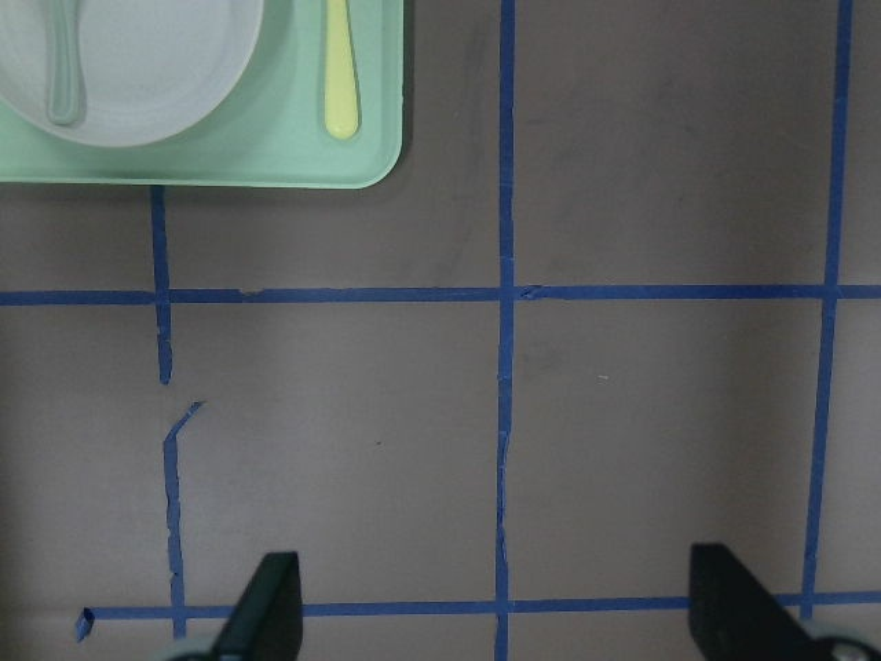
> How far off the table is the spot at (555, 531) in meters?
Its height is 0.000 m.
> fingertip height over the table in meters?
The drop is 0.306 m.
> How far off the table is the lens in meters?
It's 0.458 m up.
